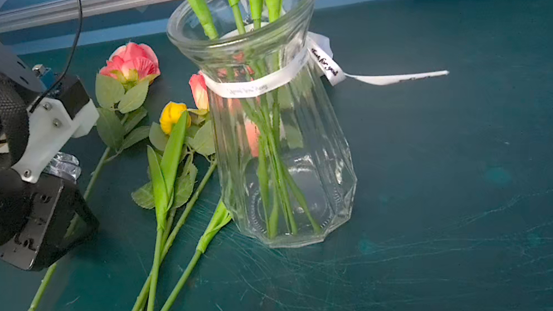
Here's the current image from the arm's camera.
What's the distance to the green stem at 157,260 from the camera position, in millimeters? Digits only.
332
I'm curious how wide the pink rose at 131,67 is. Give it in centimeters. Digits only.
7.1
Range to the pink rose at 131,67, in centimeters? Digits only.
52.8
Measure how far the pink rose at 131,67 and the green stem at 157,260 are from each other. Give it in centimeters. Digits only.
28.6
